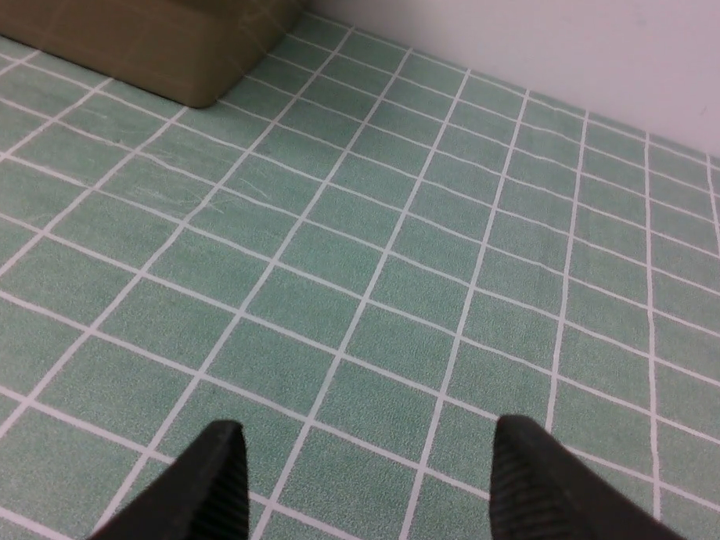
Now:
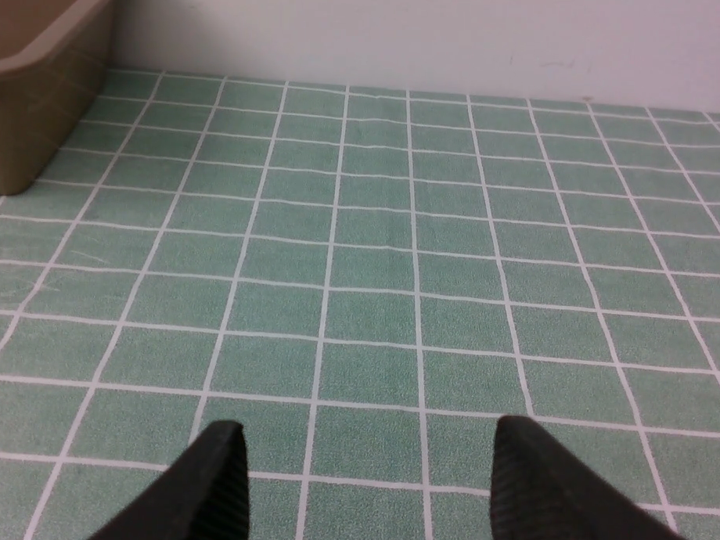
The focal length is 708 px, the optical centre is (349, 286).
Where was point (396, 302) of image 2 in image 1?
[538, 322]
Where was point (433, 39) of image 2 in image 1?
[631, 67]
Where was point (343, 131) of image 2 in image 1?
[515, 134]
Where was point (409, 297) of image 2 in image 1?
[553, 320]
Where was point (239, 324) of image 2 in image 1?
[382, 296]
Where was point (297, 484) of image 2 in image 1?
[413, 471]
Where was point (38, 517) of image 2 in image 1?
[169, 424]
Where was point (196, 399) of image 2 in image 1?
[330, 357]
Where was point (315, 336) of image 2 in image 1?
[452, 331]
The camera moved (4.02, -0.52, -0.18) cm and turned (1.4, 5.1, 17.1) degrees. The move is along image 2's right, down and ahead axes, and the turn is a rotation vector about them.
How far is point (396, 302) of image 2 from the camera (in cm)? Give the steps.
Match in image 1: (538, 322)
Lens distortion: small
Without the rotation = (538, 322) rotated by (-1.4, -5.1, -17.1) degrees = (478, 291)
Shift in x = 478 - 396 = 82 px
Pixels from centre = 478 - 349 = 129 px
Depth = (focal length · move right - pixels from centre · move ahead) / shift = (708 · 4.02 - 129 · (-0.18)) / 82 = (2846.16 - (-23.22)) / 82 = 2869.38 / 82 = 35.0 cm
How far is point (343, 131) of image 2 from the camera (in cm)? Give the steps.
Match in image 1: (515, 134)
Lens distortion: small
Without the rotation = (515, 134) rotated by (-1.4, -5.1, -17.1) degrees = (402, 122)
Shift in x = 402 - 343 = 59 px
Pixels from centre = 402 - 349 = 53 px
Depth = (focal length · move right - pixels from centre · move ahead) / shift = (708 · 4.02 - 53 · (-0.18)) / 59 = (2846.16 - (-9.54)) / 59 = 2855.7 / 59 = 48.4 cm
